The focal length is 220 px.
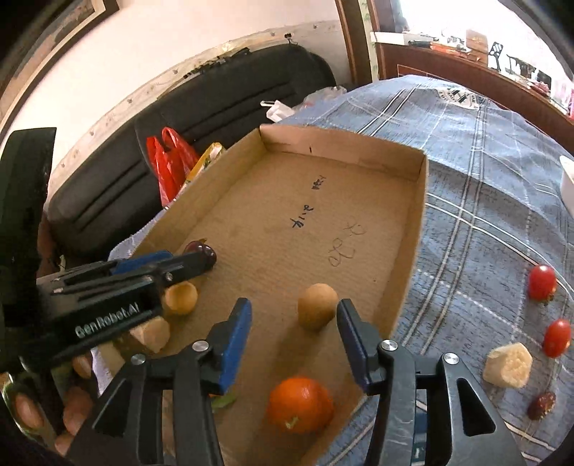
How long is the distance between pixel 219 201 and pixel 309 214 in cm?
10.6

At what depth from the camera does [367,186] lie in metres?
0.20

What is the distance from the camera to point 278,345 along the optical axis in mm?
137

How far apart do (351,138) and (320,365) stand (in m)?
0.21

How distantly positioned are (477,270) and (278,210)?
18.7 centimetres

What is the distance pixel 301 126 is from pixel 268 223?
12.5cm

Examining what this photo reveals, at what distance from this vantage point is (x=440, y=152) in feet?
0.70

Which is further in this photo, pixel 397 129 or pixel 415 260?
pixel 397 129

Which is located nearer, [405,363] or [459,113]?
[405,363]

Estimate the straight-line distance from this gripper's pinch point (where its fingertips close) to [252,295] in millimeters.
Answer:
46

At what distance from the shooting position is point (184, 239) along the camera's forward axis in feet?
0.69

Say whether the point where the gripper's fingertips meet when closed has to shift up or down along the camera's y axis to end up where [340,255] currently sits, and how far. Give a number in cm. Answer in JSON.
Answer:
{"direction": "up", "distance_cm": 3.0}

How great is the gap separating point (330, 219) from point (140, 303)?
0.15m

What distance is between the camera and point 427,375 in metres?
0.06

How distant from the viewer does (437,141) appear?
229 millimetres

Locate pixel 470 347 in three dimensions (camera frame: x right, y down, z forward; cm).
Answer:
(12.3, 7.0, 10.4)

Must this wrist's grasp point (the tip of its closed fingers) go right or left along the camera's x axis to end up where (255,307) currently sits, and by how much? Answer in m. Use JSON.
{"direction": "left", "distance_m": 0.028}

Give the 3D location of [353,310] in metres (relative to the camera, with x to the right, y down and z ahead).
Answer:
(0.030, 0.032, 0.103)

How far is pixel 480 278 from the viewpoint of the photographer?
0.13 m

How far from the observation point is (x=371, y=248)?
164mm

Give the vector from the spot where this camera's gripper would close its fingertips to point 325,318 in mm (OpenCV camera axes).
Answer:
(19, 8, 0)

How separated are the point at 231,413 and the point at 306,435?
5.3 cm

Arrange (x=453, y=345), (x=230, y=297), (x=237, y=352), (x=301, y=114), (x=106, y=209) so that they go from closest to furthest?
(x=237, y=352) → (x=453, y=345) → (x=230, y=297) → (x=301, y=114) → (x=106, y=209)

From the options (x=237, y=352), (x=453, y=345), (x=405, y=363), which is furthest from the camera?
(x=453, y=345)

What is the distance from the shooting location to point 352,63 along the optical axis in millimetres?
943

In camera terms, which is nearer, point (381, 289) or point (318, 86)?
point (381, 289)

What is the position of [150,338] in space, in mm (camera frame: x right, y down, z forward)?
(-109, 70, 132)
